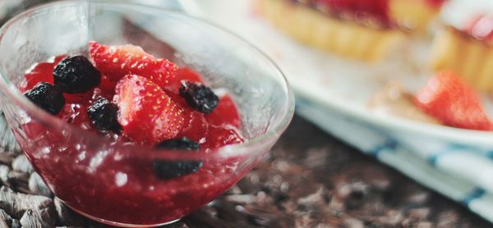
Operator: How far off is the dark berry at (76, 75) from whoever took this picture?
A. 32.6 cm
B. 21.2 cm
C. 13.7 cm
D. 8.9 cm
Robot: A
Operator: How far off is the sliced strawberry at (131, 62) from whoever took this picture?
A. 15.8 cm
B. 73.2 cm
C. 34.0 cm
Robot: C
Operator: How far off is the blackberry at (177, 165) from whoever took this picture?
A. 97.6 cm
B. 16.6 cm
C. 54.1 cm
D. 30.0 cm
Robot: D
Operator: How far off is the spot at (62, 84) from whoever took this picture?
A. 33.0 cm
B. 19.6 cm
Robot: A
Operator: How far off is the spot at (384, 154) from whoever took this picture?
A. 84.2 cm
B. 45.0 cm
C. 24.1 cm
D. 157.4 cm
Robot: B
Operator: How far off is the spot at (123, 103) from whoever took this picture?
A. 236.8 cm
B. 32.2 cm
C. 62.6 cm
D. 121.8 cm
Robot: B
